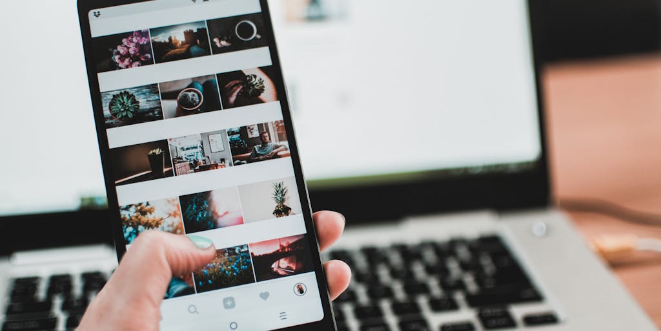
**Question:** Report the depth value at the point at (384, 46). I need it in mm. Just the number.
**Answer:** 443

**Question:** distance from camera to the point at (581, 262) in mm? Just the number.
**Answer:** 404

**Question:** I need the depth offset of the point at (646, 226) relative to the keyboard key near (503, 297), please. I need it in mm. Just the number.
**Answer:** 97

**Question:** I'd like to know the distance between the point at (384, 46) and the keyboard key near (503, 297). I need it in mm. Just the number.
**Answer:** 172

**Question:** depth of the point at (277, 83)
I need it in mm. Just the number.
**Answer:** 345

